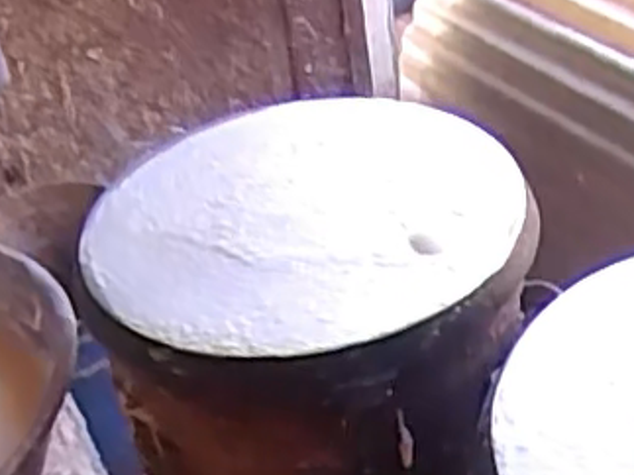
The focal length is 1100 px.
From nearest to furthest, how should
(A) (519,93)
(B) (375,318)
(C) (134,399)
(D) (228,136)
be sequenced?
(B) (375,318), (C) (134,399), (D) (228,136), (A) (519,93)

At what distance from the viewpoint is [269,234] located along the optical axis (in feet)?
3.08

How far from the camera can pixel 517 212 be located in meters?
0.88

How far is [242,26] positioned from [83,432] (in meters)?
0.81

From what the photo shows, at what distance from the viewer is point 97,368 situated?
1489 mm

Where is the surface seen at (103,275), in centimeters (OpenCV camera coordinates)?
(-17.6, 3.1, 93.6)

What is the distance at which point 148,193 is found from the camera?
1044 mm

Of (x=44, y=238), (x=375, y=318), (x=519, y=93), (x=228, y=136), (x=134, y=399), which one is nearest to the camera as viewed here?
(x=375, y=318)

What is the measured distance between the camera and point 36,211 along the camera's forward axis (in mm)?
1812

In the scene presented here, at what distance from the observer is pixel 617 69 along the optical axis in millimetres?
1923

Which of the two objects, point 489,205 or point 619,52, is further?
point 619,52

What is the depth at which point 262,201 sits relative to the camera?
3.253 ft

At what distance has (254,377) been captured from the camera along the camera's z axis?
830 millimetres

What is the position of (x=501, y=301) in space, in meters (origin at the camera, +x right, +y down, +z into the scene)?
(0.151, 0.052, 0.891)

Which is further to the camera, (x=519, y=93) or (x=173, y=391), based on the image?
(x=519, y=93)

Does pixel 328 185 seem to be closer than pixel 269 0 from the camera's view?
Yes

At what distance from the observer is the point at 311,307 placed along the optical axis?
0.85 m

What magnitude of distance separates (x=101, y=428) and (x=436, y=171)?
0.72m

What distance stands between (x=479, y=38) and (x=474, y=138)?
50.31 inches

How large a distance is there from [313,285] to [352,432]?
0.12 meters

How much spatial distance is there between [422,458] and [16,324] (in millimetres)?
583

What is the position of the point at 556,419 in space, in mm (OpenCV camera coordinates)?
(160, 121, 730)

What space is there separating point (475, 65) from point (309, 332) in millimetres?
1434
